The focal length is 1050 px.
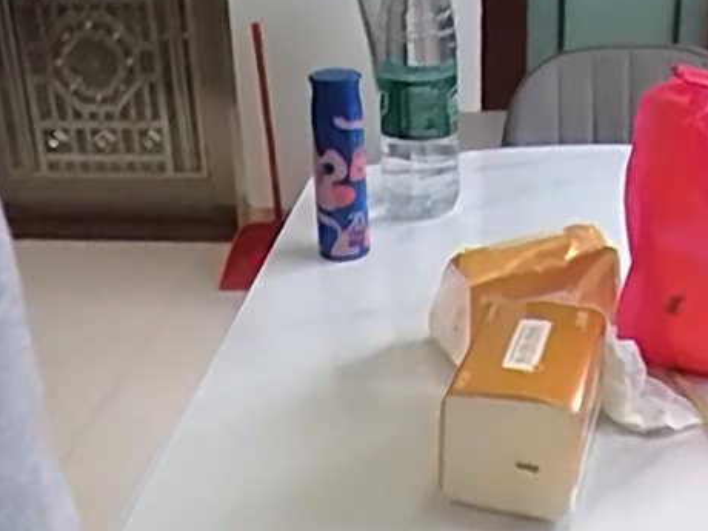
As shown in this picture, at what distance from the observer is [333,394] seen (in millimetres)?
910

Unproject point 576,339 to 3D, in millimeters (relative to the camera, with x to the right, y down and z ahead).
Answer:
(154, 51, 729)

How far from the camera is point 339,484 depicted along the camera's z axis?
2.466ft

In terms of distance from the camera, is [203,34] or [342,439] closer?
[342,439]

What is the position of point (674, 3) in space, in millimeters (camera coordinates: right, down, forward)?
(683, -557, 2211)

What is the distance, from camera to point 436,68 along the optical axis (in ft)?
3.67

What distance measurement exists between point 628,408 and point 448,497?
0.17 metres

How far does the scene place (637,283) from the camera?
2.830ft

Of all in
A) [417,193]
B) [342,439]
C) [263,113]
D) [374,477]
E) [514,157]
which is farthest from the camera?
[263,113]

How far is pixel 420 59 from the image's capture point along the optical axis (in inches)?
42.43

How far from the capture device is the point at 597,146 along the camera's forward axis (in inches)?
54.82

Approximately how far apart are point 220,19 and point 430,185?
1.72 m

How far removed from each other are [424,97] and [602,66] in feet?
1.15

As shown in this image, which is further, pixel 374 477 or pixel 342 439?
pixel 342 439

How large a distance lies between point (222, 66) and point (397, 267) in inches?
69.84

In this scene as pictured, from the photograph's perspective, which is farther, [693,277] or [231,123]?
[231,123]

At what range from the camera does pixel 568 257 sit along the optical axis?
86.5 cm

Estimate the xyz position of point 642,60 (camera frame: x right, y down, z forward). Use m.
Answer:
(0.382, -0.271, 1.378)

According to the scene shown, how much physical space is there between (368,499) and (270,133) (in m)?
2.12

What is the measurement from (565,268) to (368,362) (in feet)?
0.62

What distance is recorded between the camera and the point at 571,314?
0.78 meters

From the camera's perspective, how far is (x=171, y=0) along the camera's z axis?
283.5 cm

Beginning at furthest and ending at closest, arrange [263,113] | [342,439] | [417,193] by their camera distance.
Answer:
1. [263,113]
2. [417,193]
3. [342,439]
